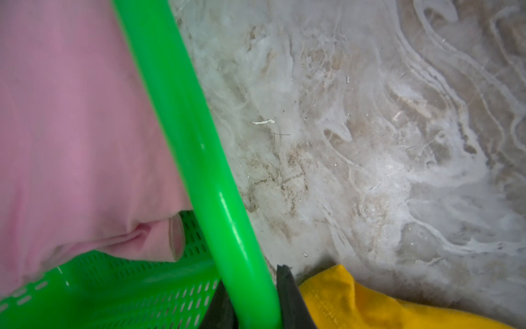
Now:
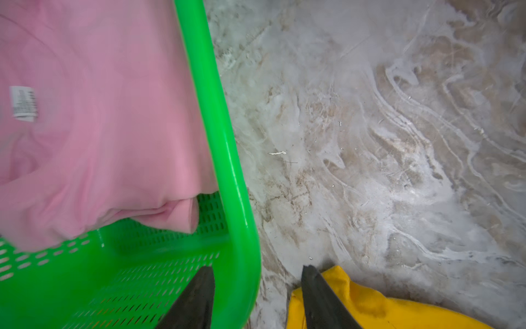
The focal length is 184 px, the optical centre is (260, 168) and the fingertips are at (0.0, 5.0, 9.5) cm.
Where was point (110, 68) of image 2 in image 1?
out of view
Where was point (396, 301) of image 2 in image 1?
[414, 310]
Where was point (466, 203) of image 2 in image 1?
[502, 184]
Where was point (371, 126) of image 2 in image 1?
[389, 83]
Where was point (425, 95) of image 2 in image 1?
[465, 36]
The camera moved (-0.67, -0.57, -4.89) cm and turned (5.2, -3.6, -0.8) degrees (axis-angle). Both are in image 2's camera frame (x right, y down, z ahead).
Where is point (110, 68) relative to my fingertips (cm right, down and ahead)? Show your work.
Same point in image 1: out of view, so can't triangulate
Estimated depth ≈ 17.5 cm
Right of the camera ≈ -14.3 cm
Down from the camera ≈ -8.9 cm
Offset = (right, down, depth) - fingertips = (-14.3, -8.9, 17.5) - (0.0, 5.0, 9.5) = (-14.3, -13.9, 8.0) cm
Would the fingertips close on that exact spot? no
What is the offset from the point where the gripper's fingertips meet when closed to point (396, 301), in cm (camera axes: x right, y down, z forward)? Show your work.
Same point in image 1: (414, 310)
Lens distortion: small
Without the rotation = (414, 310) rotated by (-5.2, 3.6, 0.8) degrees = (447, 351)
Shift in x = 447 - 396 = 51 px
Pixels from centre = 447 - 260 = 187 px
Depth = (focal length × move right - pixels from centre × move ahead) / shift = (184 × (-0.67) - 187 × (-4.89)) / 51 = (-123.28 - (-914.43)) / 51 = 791.15 / 51 = 15.5 cm
Right of the camera ≈ 11.5 cm
Down from the camera ≈ 10.5 cm
Offset = (right, down, depth) - fingertips = (11.5, 10.5, 15.5) - (0.0, 5.0, 9.5) = (11.5, 5.5, 6.0) cm
Would the fingertips close on that exact spot? no
